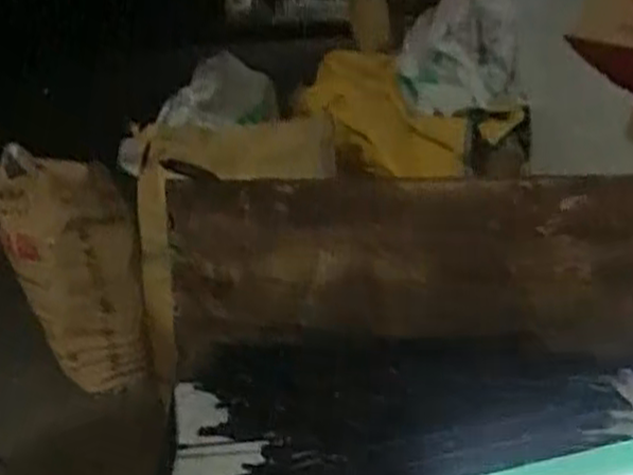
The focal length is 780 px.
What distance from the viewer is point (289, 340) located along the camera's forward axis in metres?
0.572

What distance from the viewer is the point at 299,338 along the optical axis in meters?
0.572

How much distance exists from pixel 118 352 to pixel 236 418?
117.4 cm

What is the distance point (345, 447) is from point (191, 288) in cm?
16.4

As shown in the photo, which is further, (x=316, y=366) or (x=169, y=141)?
(x=169, y=141)

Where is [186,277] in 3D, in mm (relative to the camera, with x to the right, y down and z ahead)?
(-95, 29, 566)

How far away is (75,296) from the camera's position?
5.318 ft

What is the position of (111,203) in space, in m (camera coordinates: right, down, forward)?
(-0.402, -0.068, 1.530)

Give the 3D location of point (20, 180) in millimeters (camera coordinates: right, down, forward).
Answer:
(-608, -117, 1597)

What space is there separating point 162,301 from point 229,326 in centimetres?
100.0

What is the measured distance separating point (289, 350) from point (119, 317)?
3.641 feet

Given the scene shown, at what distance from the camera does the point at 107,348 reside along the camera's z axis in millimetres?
1649

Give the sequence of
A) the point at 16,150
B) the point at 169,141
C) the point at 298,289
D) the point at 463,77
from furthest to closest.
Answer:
1. the point at 16,150
2. the point at 169,141
3. the point at 463,77
4. the point at 298,289

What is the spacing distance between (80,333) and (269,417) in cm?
121.1

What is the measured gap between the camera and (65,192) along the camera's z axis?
5.171 feet

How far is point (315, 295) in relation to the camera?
55.7 centimetres

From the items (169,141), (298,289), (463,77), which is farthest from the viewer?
(169,141)

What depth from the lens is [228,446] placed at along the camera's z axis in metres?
0.503

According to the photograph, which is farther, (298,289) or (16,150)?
(16,150)

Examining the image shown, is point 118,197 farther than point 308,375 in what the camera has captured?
Yes

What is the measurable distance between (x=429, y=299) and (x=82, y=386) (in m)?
1.279

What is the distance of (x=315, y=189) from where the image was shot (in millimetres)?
538

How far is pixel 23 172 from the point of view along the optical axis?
1.620m
